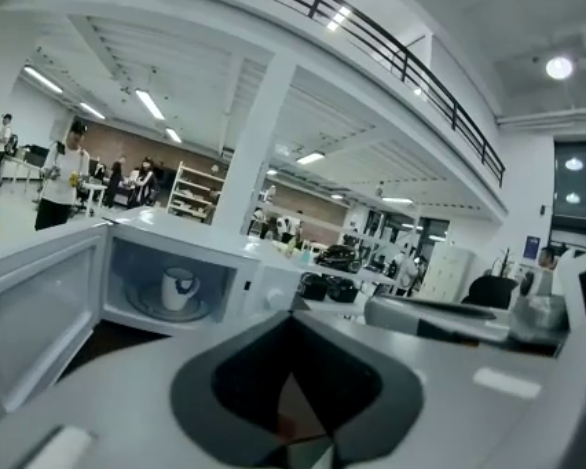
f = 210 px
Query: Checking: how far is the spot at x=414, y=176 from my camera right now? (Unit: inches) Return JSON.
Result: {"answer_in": 138.2}
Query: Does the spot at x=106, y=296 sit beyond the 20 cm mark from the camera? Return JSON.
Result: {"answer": true}
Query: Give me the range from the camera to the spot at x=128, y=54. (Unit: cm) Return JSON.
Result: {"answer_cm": 173.7}
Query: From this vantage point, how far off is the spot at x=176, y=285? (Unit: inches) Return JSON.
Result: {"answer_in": 17.2}
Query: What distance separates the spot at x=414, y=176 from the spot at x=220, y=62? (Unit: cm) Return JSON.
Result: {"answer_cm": 364.2}
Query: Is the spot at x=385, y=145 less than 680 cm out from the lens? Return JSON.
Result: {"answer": true}
